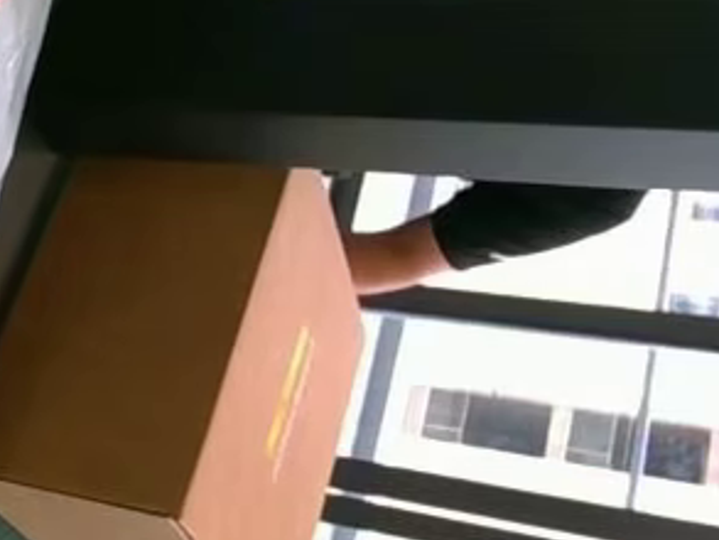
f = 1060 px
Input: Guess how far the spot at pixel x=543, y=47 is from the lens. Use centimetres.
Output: 40.4 cm.
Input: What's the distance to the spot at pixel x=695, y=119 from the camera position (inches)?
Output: 15.1 in.
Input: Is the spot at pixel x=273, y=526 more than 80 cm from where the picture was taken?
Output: Nope.
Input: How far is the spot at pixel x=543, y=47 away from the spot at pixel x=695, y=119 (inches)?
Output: 2.2 in.
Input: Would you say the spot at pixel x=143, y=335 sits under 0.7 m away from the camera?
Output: Yep.
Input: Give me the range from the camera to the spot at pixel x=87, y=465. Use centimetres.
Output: 43.3 cm.
